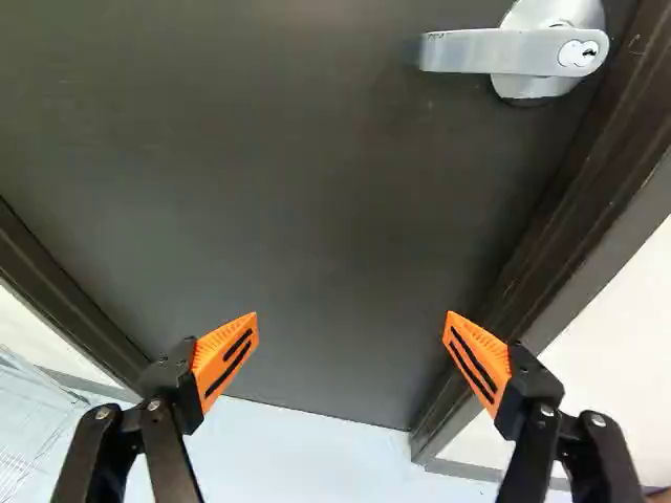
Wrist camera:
Q1. what depth is the spot at pixel (125, 274) at
Report lengths in centimeters. Leave out the unit.
A1. 52.9

Q2. Say which is nearer to the lens: the spot at pixel (131, 16) or the spot at pixel (475, 289).
A2. spot at pixel (131, 16)

Q3. Hey, which is nearer the camera, the spot at pixel (202, 271) or the spot at pixel (395, 456)?
A3. spot at pixel (202, 271)

Q4. Please tell me the depth of the spot at pixel (241, 205) as seen from the camera. Report lengths in centimeters. Leave out the unit.
A4. 36.3

Q5. Please report the distance between the lens and the spot at pixel (522, 198). Report lengths in centimeters. Leave out the unit.
A5. 28.5

Q6. need distance the spot at pixel (125, 274) to the spot at pixel (241, 205)
Report lengths in centimeters. Leave out the unit.
A6. 37.6

